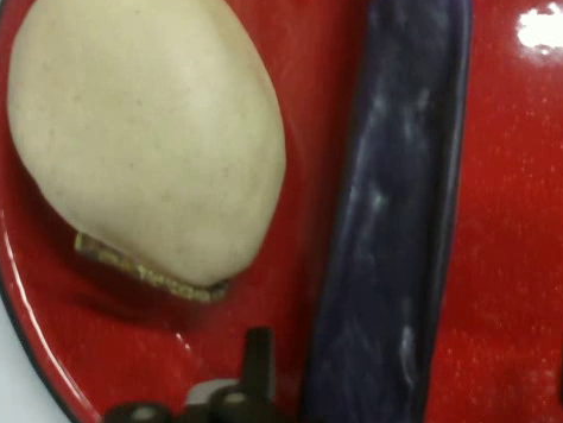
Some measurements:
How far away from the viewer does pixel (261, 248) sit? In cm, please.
23.3 centimeters

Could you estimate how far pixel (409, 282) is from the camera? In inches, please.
7.7 inches

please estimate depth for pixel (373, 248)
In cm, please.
19.8 centimeters

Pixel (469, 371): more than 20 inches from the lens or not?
no

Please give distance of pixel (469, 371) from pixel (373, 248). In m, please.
0.057 meters

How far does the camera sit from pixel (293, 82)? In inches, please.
9.2 inches

